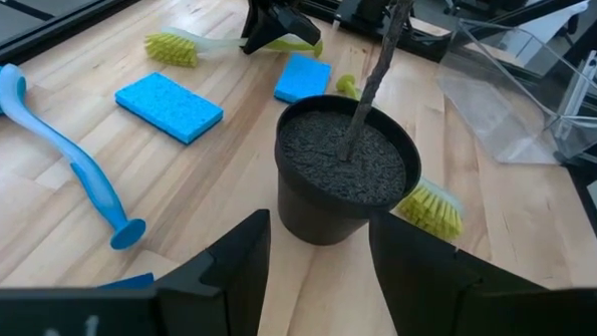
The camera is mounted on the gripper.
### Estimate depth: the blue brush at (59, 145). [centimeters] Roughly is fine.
about 29 cm

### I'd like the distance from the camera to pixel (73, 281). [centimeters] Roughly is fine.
about 24 cm

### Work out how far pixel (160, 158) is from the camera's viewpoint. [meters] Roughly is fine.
about 0.33 m

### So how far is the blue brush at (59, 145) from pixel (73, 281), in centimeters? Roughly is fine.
about 13 cm

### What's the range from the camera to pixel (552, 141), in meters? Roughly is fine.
about 0.42 m

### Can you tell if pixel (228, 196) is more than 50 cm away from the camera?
no

